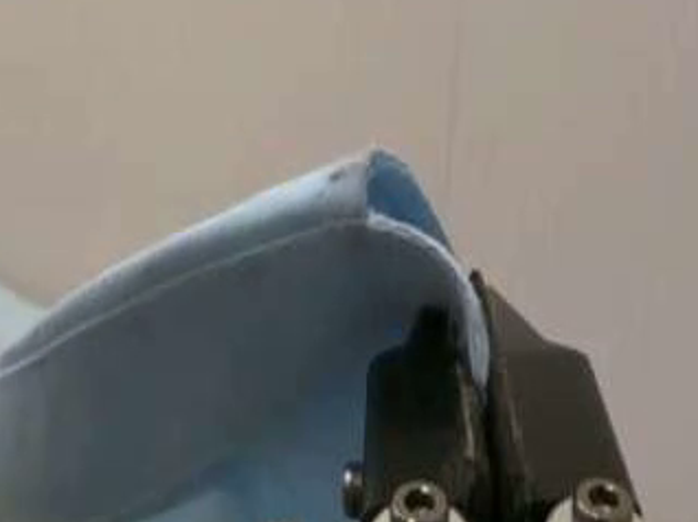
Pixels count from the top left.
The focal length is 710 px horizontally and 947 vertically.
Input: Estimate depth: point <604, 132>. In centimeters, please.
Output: approximately 51.1 cm
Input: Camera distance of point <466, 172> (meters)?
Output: approximately 0.585 m
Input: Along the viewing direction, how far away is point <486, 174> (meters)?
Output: approximately 0.574 m
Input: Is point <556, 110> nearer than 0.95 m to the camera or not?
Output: yes
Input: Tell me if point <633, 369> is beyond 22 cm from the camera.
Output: yes
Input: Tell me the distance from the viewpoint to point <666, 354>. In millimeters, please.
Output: approximately 490 mm
